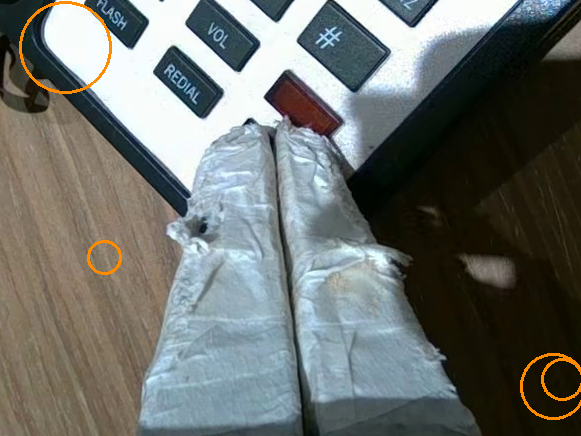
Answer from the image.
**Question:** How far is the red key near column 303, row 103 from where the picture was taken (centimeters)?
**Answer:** 12.5

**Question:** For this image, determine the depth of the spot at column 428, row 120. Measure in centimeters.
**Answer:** 11.8

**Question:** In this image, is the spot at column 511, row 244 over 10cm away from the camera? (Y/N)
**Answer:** Y

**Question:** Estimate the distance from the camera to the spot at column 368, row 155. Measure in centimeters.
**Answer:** 12.4

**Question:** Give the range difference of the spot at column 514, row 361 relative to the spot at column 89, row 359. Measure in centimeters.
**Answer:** -3.8

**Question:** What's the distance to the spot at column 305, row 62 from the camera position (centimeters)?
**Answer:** 12.3

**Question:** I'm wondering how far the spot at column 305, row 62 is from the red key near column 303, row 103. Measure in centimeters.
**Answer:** 0.8

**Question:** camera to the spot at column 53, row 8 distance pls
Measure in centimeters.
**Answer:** 14.0

